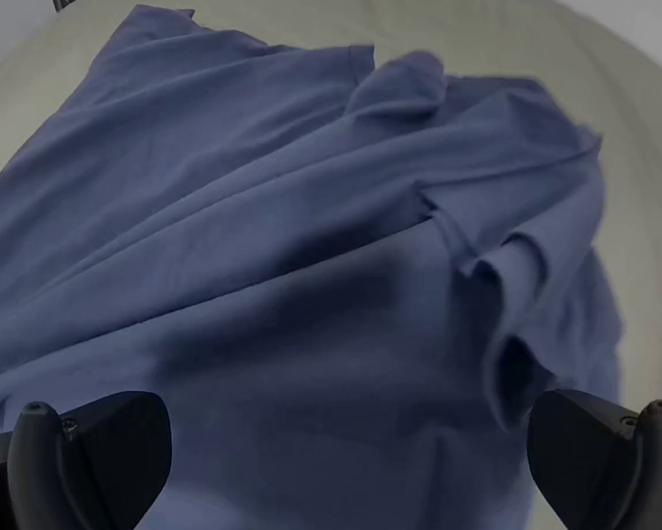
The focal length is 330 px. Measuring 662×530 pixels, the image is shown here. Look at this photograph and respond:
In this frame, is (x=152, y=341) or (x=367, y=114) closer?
(x=152, y=341)

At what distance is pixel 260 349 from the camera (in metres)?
0.114

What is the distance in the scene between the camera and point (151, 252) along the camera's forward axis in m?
0.125

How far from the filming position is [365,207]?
0.131 m

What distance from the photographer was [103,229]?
0.138 meters

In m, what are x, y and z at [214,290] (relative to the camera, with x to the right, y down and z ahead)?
(-0.045, 0.010, 0.122)

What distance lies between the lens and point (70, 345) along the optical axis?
113 millimetres

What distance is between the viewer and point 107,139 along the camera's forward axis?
6.20 inches

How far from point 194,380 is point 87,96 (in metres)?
0.210

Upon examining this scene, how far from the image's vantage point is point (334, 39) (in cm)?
21.7

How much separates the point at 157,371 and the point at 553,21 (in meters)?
0.525

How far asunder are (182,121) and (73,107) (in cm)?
10.2

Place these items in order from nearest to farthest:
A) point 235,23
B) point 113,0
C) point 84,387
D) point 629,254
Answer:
point 84,387 → point 629,254 → point 235,23 → point 113,0

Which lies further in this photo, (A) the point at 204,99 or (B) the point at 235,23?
(B) the point at 235,23

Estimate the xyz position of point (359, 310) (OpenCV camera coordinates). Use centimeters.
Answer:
(1.0, 1.6, 11.8)

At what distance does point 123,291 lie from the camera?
0.394 ft

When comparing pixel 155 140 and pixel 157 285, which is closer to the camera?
pixel 157 285

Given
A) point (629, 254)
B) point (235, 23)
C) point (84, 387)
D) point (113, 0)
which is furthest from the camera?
point (113, 0)

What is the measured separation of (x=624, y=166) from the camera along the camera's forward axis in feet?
0.514

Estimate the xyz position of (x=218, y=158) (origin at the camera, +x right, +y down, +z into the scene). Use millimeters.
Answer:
(-56, -51, 149)

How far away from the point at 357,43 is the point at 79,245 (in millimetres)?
233

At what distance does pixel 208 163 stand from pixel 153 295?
6.9 centimetres

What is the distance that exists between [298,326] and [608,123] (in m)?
0.268
